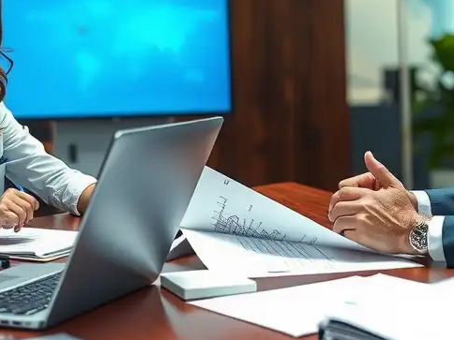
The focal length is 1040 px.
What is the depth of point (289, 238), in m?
1.58
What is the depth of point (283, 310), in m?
1.20
